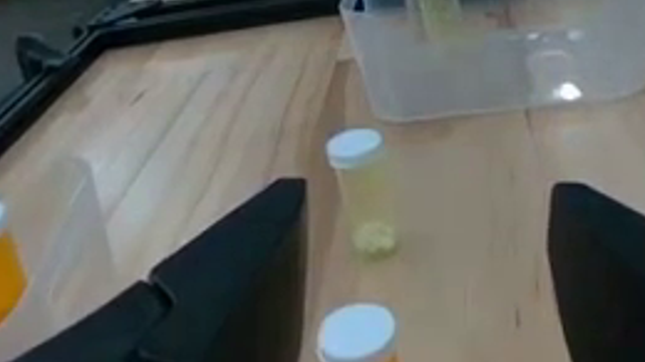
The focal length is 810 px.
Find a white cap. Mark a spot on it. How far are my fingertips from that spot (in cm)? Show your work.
Where the fingertips would meet: pixel (445, 227), depth: about 11.0 cm
White cap: pixel (355, 343), depth: about 26.0 cm
Ahead = object depth - fingertip depth = 26.0 - 11.0 = 15.0 cm
Right of the fingertips: about -1.5 cm
Down from the fingertips: about 6.4 cm
Total distance = sqrt(ahead^2 + right^2 + down^2) = sqrt(15.0^2 + (-1.5)^2 + 6.4^2) = 16.4 cm
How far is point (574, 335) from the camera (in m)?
0.097
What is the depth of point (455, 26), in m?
0.506
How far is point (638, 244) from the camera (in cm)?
8.6
